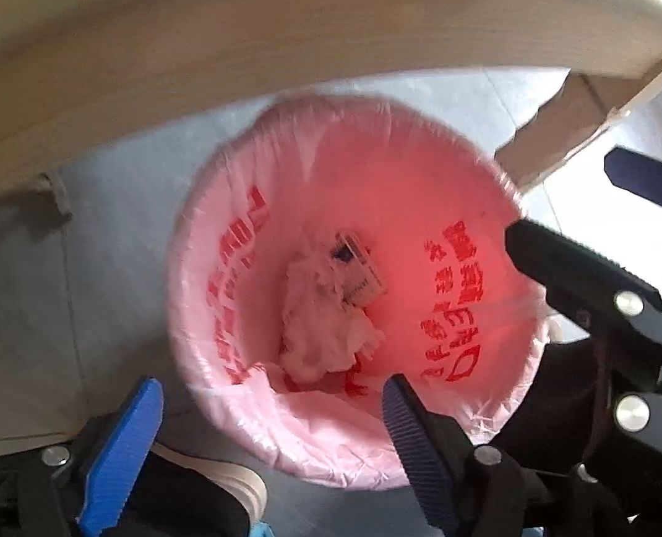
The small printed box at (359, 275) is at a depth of 0.426 metres.
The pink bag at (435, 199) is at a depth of 0.314 metres.
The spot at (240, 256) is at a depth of 0.305 metres.
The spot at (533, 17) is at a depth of 0.129 metres.
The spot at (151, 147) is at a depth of 0.507 metres.
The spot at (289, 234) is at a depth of 0.378 metres.
